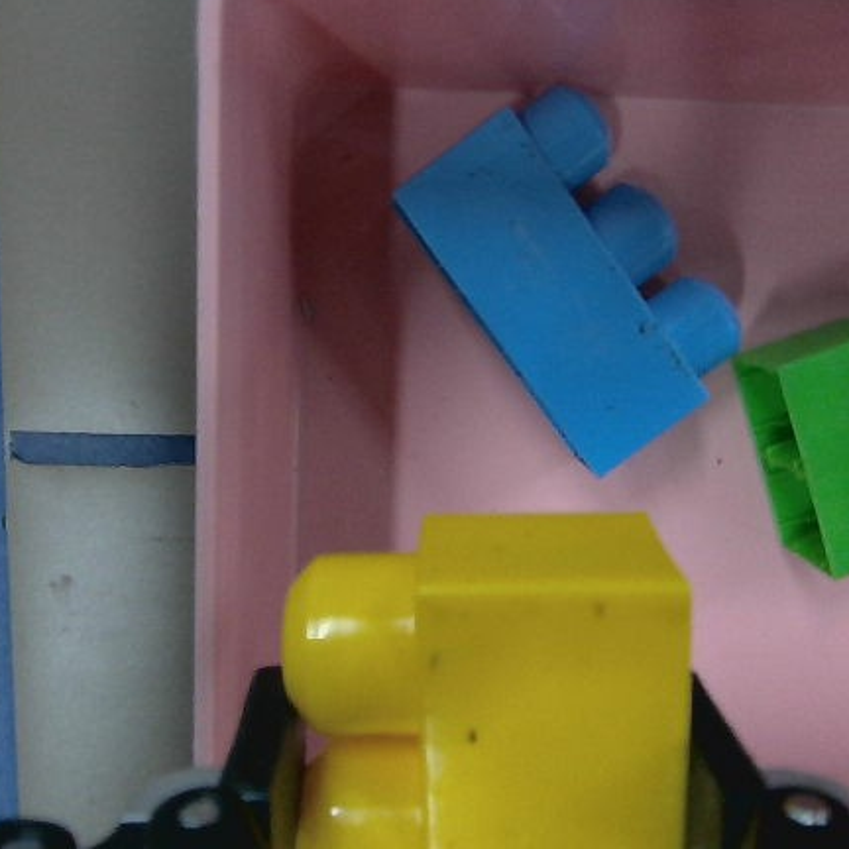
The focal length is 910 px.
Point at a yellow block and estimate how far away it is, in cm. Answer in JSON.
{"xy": [539, 673], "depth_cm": 12.3}
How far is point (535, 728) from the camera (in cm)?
12.5
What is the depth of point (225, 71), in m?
0.173
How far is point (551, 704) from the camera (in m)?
0.124
